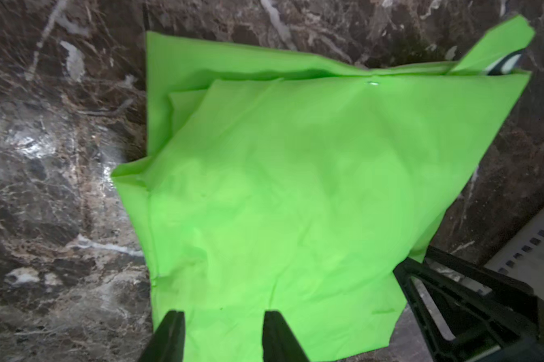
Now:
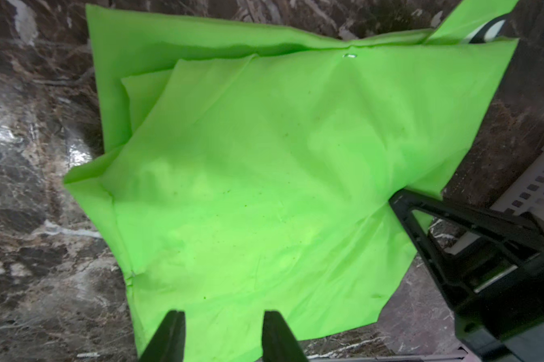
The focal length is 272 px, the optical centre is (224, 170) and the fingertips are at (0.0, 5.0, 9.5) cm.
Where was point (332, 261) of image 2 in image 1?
[345, 282]
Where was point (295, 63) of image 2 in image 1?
[319, 87]
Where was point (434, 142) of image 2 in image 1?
[454, 168]
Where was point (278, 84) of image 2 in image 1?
[302, 105]
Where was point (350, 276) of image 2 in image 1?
[363, 299]
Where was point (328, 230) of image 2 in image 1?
[342, 249]
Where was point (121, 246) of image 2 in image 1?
[150, 245]
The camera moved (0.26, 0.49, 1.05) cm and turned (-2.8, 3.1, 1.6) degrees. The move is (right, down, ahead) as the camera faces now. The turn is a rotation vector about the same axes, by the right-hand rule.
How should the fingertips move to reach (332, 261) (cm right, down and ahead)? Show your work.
Same point in image 1: (345, 282)
Lens distortion: small
With the camera's turn undone = (345, 282) rotated by (2.8, -3.1, -1.6) degrees = (329, 261)
Shift in x = 329 - 332 = -3 px, too small to triangulate
Depth ≈ 21.4 cm
Right of the camera ≈ 8.5 cm
Down from the camera ≈ 6.7 cm
From the fingertips = (right, down, depth) - fingertips = (8.5, 6.7, 21.4) - (0.0, 5.0, 9.5) = (8.5, 1.7, 11.9) cm
Between the fingers? no
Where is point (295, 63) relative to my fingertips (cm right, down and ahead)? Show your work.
Same point in image 1: (319, 87)
Lens distortion: small, but non-square pixels can throw off triangulation
Depth ≈ 13.8 cm
Right of the camera ≈ 3.6 cm
Down from the camera ≈ -5.1 cm
From the fingertips = (right, down, depth) - fingertips = (3.6, -5.1, 13.8) - (0.0, 5.0, 9.5) = (3.6, -10.1, 4.3) cm
Between the fingers? no
